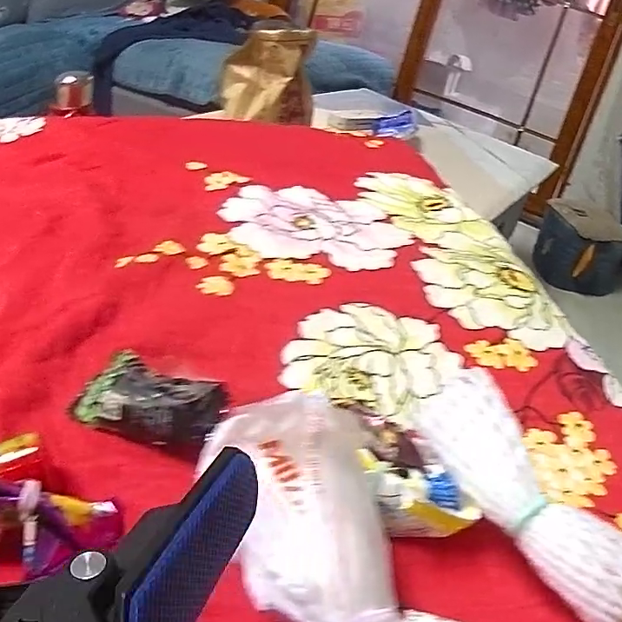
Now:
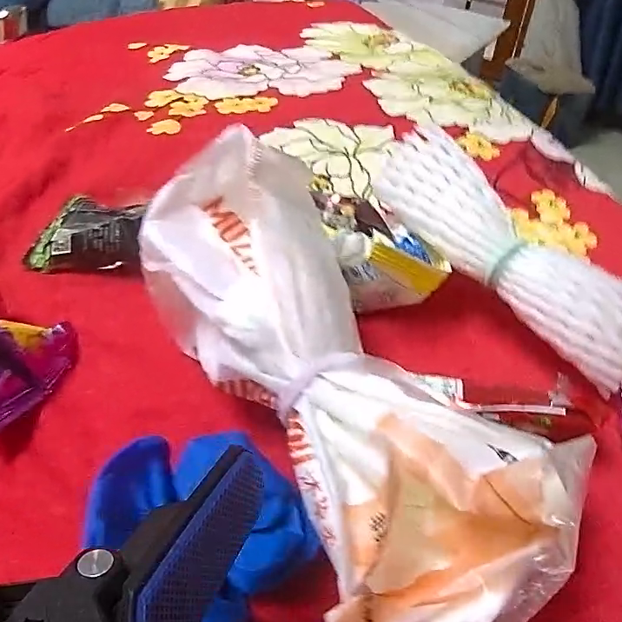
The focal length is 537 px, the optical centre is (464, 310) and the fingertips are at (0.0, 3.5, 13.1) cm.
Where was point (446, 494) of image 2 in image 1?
out of view
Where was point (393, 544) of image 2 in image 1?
out of view
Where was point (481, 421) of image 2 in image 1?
out of view
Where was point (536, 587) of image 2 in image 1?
out of view
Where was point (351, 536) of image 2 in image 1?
out of view
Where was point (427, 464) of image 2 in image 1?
out of view
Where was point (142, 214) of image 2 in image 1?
[192, 405]
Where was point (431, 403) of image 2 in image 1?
out of view
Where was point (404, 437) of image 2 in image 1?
out of view
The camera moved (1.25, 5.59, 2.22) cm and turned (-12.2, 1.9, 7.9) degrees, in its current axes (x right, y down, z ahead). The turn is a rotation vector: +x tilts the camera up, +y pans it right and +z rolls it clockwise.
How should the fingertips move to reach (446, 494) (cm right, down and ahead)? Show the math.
Same point in image 1: out of view, so can't triangulate
Estimated depth ≈ 11.4 cm
Right of the camera ≈ -0.4 cm
Down from the camera ≈ 4.1 cm
From the fingertips = (right, down, depth) − fingertips = (-0.4, 4.1, 11.4) − (0.0, 3.5, 13.1) = (-0.4, 0.6, -1.7) cm
Between the fingers? yes
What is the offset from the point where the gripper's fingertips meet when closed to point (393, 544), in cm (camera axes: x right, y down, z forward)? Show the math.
Same point in image 1: out of view, so can't triangulate
Estimated depth ≈ 11.2 cm
Right of the camera ≈ -1.6 cm
Down from the camera ≈ 5.3 cm
From the fingertips = (right, down, depth) − fingertips = (-1.6, 5.3, 11.2) − (0.0, 3.5, 13.1) = (-1.6, 1.8, -1.9) cm
Between the fingers? maybe
